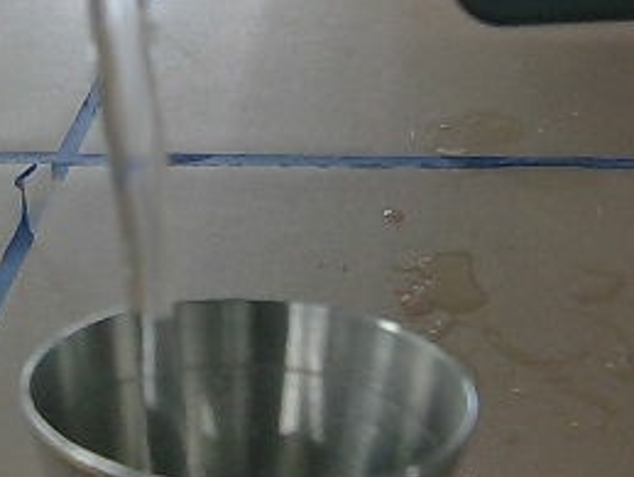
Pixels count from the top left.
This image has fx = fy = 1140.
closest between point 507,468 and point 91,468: point 91,468
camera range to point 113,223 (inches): 20.2
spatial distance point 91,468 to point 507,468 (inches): 9.4
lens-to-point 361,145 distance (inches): 22.2
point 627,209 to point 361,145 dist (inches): 5.0
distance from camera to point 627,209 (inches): 20.1
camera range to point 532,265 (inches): 18.8
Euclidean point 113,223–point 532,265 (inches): 7.1
